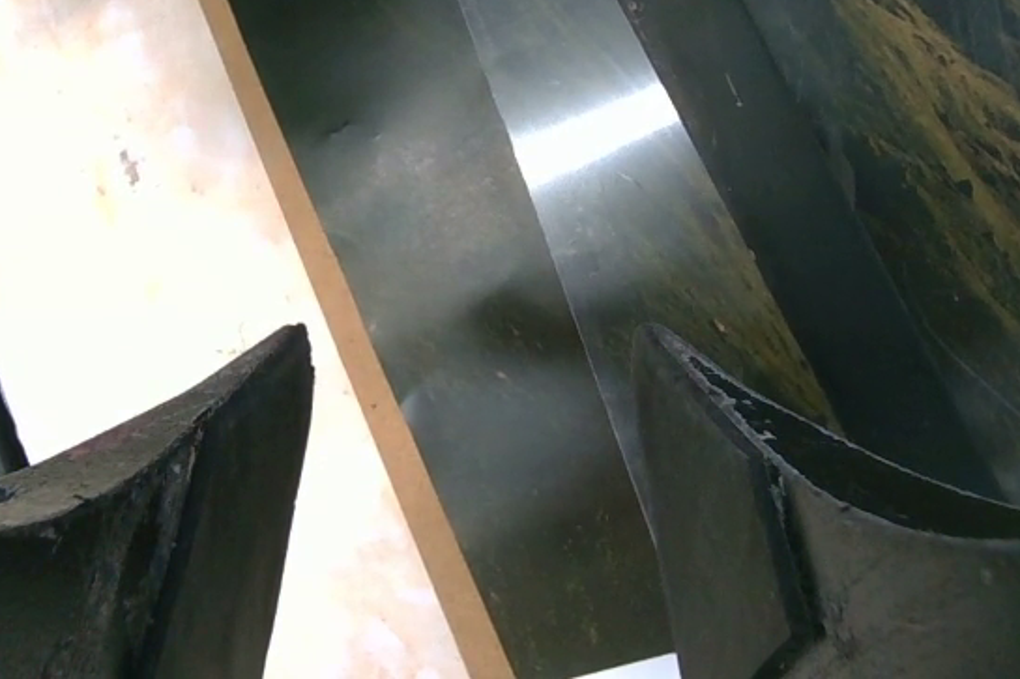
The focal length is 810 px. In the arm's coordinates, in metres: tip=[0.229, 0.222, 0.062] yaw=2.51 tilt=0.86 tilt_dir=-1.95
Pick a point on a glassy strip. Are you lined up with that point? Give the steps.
Glassy strip: at (579, 137)
Spot straight below the gripper: (505, 327)
Error right in the picture ≈ 0.016 m
Error up in the picture ≈ 0.039 m
Picture right, in the arm's axes = (cos(yaw), sin(yaw)) = (cos(2.51), sin(2.51)) = (-0.807, 0.590)
Picture up, in the arm's axes = (-sin(yaw), cos(yaw)) = (-0.590, -0.807)
Move = error right × picture right + error up × picture up = 0.016 × (-0.807, 0.590) + 0.039 × (-0.590, -0.807) = (-0.036, -0.022) m
Target = tip + move = (0.229, 0.222) + (-0.036, -0.022) = (0.193, 0.200) m
Distance to move = √((-0.036)² + (-0.022)²) = 0.042 m
Lined up (within 0.02 m)? 0.042 ≥ 0.02, so no
